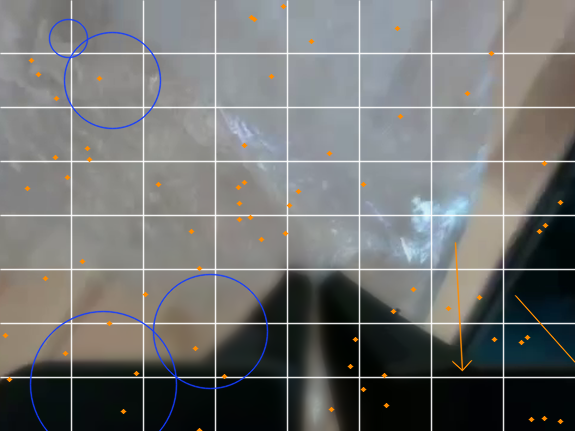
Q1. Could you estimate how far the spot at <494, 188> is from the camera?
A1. 27.9 centimetres.

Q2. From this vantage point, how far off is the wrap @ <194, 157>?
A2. 22.1 centimetres.

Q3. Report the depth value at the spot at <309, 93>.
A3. 23.7 centimetres.

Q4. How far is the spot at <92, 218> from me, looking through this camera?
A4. 20.8 centimetres.

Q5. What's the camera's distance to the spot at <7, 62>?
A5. 19.3 centimetres.

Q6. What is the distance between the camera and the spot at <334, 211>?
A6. 24.6 centimetres.

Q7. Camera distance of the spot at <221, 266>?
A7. 22.9 centimetres.

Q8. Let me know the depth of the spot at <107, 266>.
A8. 21.2 centimetres.

